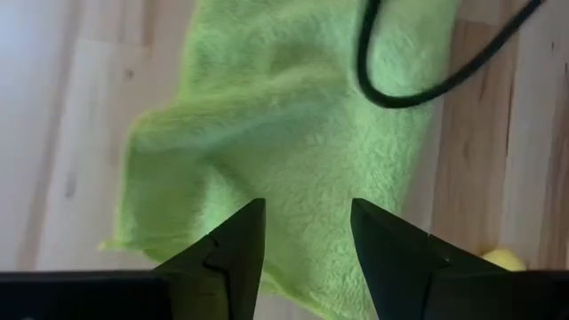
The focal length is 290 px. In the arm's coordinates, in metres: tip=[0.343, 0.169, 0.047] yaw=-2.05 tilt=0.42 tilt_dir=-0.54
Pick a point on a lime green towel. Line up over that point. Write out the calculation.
Lime green towel: at (269, 132)
Going straight down, the gripper lands at: (303, 203)
Offset right in the image ≈ -0.019 m
Offset up in the image ≈ 0.040 m
Image right, in the arm's axes = (cos(yaw), sin(yaw)) = (cos(-2.05), sin(-2.05)) = (-0.461, -0.887)
Image up, in the arm's axes = (-sin(yaw), cos(yaw)) = (0.887, -0.461)
Move = offset right × image right + offset up × image up = -0.019 × (-0.461, -0.887) + 0.040 × (0.887, -0.461) = (0.044, -0.002) m
Target = tip + move = (0.343, 0.169) + (0.044, -0.002) = (0.387, 0.167) m
Distance to move = √(0.044² + (-0.002)²) = 0.044 m
Lined up to begin with (within 0.02 m)? 0.044 ≥ 0.02, so no
